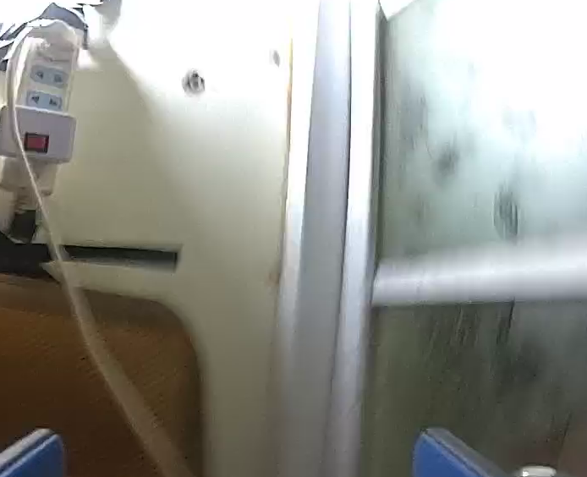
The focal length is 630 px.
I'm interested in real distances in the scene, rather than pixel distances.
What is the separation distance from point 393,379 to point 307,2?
381 millimetres

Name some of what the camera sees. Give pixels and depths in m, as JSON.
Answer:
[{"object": "wall power strip", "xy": [37, 101], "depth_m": 0.487}]

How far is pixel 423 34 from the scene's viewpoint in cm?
49.9

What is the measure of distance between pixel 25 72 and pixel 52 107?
1.54 inches

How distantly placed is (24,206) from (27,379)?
0.498ft

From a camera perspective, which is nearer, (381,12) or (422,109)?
(422,109)

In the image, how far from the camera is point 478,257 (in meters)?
0.41

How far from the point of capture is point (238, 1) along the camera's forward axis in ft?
2.05

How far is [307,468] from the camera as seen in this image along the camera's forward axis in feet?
1.78

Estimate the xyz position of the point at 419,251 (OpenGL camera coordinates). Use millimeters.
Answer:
(96, -9, -474)

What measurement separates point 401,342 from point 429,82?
0.21 meters

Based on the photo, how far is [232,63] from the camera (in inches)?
24.09

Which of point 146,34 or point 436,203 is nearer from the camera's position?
point 436,203

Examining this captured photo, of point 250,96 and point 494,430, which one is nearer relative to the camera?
point 494,430

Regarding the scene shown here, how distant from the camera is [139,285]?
21.46 inches

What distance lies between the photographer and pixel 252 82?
61.8 centimetres

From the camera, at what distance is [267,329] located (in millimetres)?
588

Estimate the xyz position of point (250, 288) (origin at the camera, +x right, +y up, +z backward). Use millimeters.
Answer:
(-40, -47, -588)
